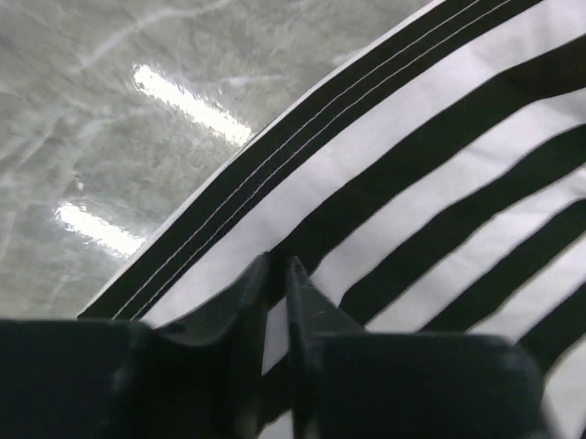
Is pixel (195, 313) or is pixel (379, 223) the farther one from the camera? Format: JSON

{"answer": "pixel (379, 223)"}

what is distance between pixel (349, 18) and pixel (70, 15)
Measure in cm. Format: JSON

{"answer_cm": 11.0}

what depth is pixel (44, 17) at
Measure in cm. Format: JSON

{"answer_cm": 13.4}

the depth at pixel (70, 15)? Measure in cm. Format: JSON

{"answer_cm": 13.5}

What depth does the camera see pixel (406, 123) at? Measure in cm. Format: JSON

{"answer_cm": 15.3}

Depth to pixel (210, 218), please. Measure in cm. Format: JSON

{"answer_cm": 15.0}

What's the straight distance from pixel (44, 17) over to pixel (195, 313)? Measure in cm. Format: JSON

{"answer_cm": 13.1}

distance pixel (379, 223) and pixel (406, 123)
Measure in cm. Format: JSON

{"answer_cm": 4.4}

